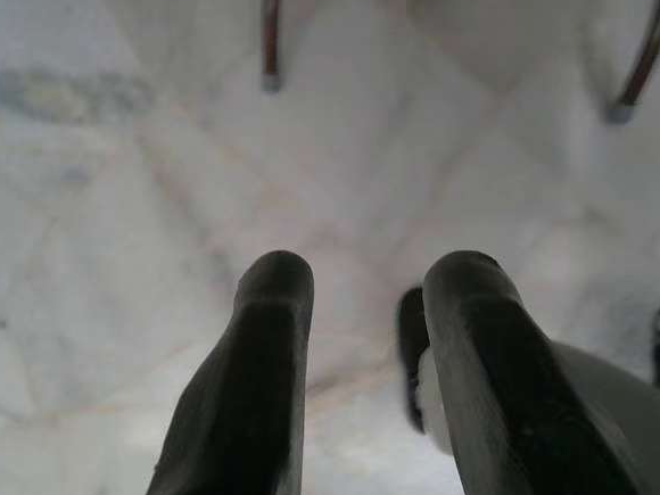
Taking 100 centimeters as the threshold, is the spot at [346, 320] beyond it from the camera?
no

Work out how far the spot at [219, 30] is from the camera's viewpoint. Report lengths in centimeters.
approximately 64.0 centimeters

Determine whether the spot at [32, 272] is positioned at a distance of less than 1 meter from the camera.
yes

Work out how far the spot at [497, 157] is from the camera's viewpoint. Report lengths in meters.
approximately 0.593 meters

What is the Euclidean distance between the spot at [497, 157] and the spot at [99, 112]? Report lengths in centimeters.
approximately 55.3 centimeters

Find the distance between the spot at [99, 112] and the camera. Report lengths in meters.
approximately 0.662 meters

